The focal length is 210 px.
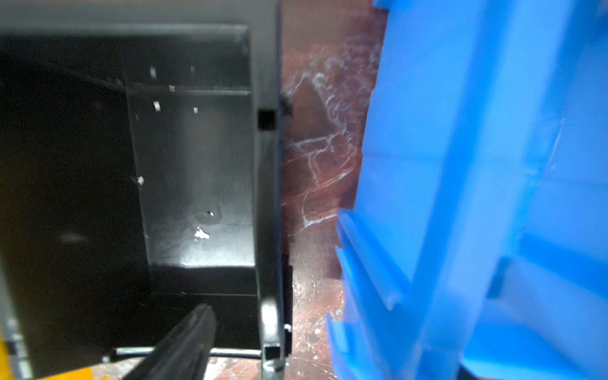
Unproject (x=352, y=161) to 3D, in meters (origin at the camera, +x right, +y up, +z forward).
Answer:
(0.039, 0.020, 0.152)

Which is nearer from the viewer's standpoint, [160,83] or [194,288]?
[160,83]

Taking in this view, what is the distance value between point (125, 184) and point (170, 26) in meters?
0.12

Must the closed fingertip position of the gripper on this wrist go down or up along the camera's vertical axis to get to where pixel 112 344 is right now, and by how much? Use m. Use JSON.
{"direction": "down", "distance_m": 0.045}

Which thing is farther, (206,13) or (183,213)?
(183,213)

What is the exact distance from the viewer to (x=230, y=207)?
0.16m

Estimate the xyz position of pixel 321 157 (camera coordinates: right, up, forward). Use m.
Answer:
(0.017, 0.023, 0.152)

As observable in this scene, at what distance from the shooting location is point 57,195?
111 mm

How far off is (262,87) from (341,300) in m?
0.16

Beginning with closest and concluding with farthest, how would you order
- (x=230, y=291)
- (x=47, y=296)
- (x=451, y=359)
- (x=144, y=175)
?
1. (x=451, y=359)
2. (x=47, y=296)
3. (x=144, y=175)
4. (x=230, y=291)

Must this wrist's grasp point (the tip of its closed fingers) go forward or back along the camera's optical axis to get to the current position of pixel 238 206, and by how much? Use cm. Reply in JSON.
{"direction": "forward", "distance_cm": 6.2}

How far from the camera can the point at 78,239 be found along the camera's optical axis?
0.12 meters

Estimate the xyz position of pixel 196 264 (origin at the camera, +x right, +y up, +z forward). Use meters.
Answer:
(-0.080, -0.054, 0.169)

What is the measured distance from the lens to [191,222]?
161 mm

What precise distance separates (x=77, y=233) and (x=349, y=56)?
0.19 meters

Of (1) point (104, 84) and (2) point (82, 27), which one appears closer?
(2) point (82, 27)

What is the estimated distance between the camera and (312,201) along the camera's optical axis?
0.16 meters

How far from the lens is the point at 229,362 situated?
0.618 ft

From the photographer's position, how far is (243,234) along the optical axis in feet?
0.53

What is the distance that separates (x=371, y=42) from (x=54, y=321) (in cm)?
23.6

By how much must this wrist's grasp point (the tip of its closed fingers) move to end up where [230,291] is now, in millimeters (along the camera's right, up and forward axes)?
(-55, -25, 78)

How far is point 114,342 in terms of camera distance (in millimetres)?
144

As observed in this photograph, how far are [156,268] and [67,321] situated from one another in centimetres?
5.4

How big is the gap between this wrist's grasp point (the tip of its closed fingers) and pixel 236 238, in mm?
85

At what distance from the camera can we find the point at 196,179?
154 mm

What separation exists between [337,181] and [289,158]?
0.04 m

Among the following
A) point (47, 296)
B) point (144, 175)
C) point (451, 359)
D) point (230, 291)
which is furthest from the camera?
point (230, 291)
